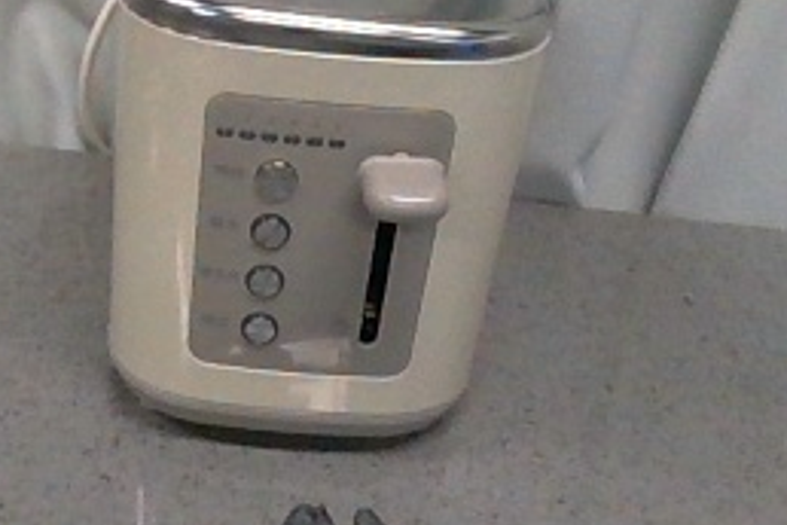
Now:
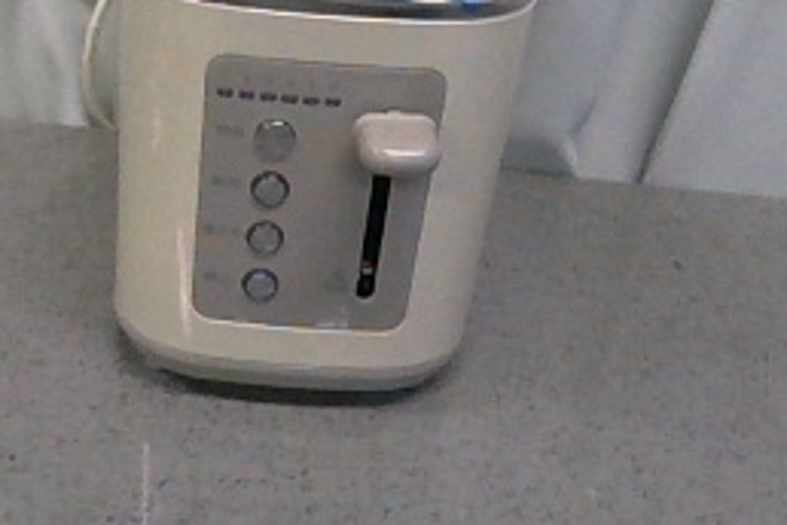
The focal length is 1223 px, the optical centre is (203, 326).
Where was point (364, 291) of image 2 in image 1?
[367, 336]
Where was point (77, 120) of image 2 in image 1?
[73, 144]
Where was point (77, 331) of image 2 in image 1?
[70, 368]
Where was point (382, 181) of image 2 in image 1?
[387, 226]
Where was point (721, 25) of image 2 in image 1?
[733, 55]
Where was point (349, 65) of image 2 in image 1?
[354, 105]
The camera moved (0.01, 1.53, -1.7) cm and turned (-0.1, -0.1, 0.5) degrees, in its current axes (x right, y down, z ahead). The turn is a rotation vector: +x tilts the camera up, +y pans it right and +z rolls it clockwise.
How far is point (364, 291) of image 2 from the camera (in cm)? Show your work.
In image 1: (367, 336)
Lens distortion: small
Without the rotation = (367, 336) rotated by (0.1, 0.1, -0.5) degrees = (369, 332)
Shift in y = 332 - 291 = 41 px
Pixels from centre = 332 - 326 = 6 px
Depth = (focal length * move down - pixels from centre * move ahead) / shift = (1223 * 1.53 - 6 * (-1.7)) / 41 = (1871.19 - (-10.2)) / 41 = 1881.39 / 41 = 45.9 cm
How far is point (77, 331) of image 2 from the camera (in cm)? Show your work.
In image 1: (70, 368)
Lens distortion: small
Without the rotation = (70, 368) rotated by (0.1, 0.1, -0.5) degrees = (73, 367)
Shift in y = 367 - 331 = 36 px
Pixels from centre = 367 - 326 = 41 px
Depth = (focal length * move down - pixels from centre * move ahead) / shift = (1223 * 1.53 - 41 * (-1.7)) / 36 = (1871.19 - (-69.7)) / 36 = 1940.89 / 36 = 53.9 cm
